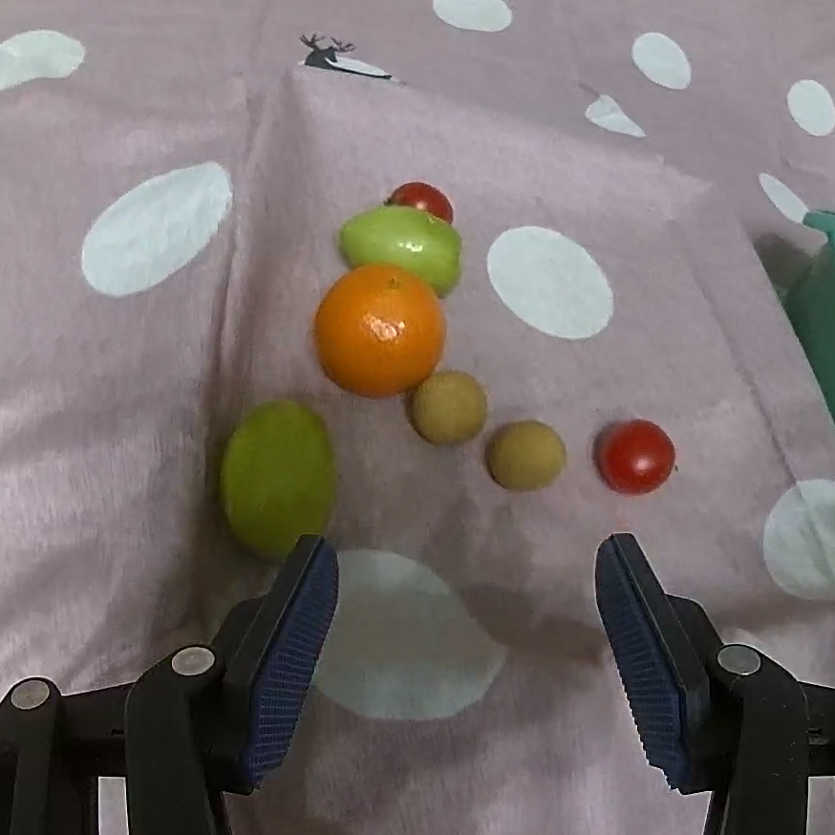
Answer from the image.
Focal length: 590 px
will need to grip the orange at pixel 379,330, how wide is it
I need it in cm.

Approximately 4.5 centimeters.

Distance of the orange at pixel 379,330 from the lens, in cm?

Approximately 18.9 centimeters.

